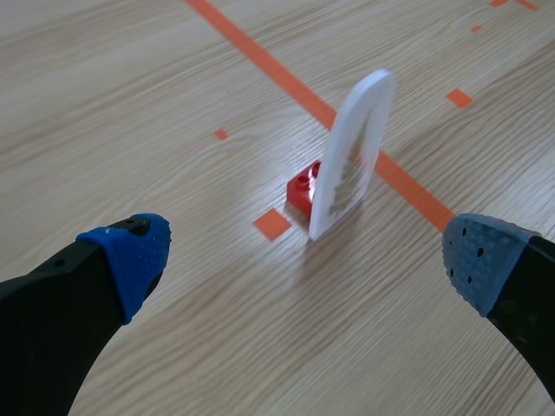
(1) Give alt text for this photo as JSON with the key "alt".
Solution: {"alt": "A white-rimmed panel with a rounded top stands beside a small red block on a wood-grain surface marked with orange tape, between two blue-tipped gripper fingers."}
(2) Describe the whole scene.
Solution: A thin upright panel with a white rim and a rounded top stands next to a small red block on a pale wood-grain surface. An orange strip runs diagonally across the surface, with smaller orange patches around it. Two dark gripper fingers with blue textured tips reach in from the left and right.
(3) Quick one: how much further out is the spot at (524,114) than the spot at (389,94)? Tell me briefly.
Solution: That's about 0.135 m.
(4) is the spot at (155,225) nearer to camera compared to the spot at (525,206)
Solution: Yes.
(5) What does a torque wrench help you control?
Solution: How tightly a fastener is turned
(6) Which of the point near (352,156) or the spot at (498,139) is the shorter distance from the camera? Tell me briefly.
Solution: It looks like the point near (352,156) is nearer.
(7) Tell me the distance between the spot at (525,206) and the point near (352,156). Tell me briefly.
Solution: Just about 0.166 m.
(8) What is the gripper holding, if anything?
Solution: Nothing; its fingers are open.
